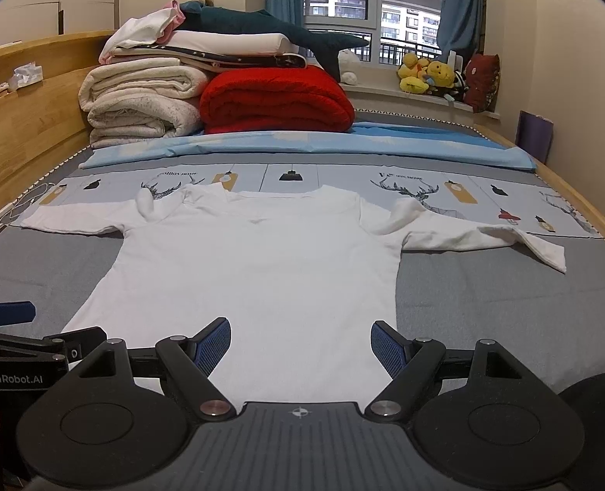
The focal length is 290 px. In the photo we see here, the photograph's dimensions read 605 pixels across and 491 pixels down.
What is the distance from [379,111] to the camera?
1.424 meters

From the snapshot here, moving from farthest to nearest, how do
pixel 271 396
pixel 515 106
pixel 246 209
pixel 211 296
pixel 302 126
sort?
1. pixel 515 106
2. pixel 302 126
3. pixel 246 209
4. pixel 211 296
5. pixel 271 396

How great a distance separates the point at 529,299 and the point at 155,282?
60.9cm

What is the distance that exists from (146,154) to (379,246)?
2.760 feet

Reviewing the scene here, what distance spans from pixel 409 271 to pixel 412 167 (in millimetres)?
489

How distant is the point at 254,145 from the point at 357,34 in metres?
1.805

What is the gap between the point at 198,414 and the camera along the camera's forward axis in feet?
0.174

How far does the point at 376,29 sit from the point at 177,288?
2.441m

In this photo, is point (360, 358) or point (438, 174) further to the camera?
point (438, 174)

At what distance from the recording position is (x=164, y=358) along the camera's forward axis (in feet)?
0.247

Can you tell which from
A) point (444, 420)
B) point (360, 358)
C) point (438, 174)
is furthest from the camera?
point (438, 174)

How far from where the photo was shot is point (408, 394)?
0.200 ft

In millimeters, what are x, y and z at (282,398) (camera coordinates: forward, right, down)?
(266, -21, 156)

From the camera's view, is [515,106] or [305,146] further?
[515,106]

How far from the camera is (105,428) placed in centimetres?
4.1

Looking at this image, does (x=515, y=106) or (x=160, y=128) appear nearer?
(x=160, y=128)

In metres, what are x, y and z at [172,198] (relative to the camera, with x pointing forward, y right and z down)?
(0.603, -0.292, -0.108)

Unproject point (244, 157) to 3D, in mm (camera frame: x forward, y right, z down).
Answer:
(839, -174, -267)

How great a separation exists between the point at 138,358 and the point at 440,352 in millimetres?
98

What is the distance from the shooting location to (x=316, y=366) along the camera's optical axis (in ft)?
0.976

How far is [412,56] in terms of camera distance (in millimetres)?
1389

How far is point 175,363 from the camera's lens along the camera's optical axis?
0.074 m

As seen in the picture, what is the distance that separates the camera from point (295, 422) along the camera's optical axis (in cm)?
5.2
